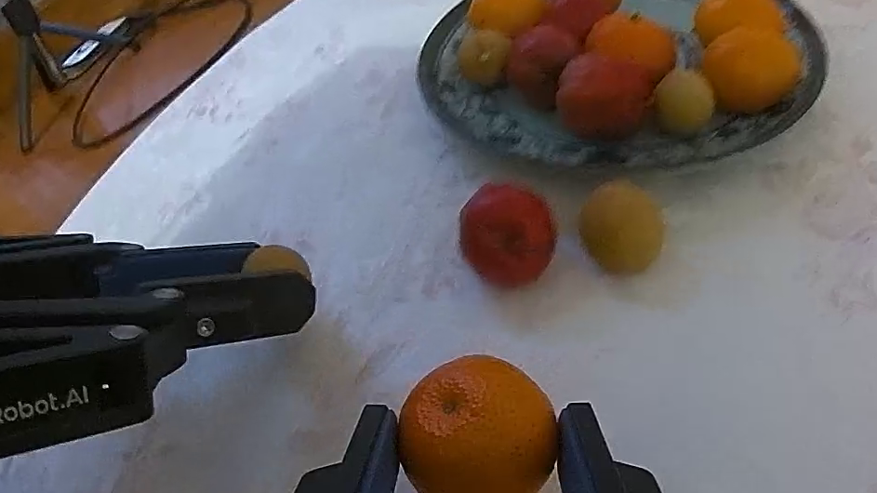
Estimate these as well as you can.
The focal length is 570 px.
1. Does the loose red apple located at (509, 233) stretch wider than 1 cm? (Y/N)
Y
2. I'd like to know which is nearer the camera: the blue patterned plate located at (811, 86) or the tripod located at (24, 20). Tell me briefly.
Should be the blue patterned plate.
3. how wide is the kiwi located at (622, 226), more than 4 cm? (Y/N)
N
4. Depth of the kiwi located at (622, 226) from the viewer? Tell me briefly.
Looks like 16.4 cm.
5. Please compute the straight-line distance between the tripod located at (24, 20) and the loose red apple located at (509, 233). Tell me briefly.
Around 55.5 cm.
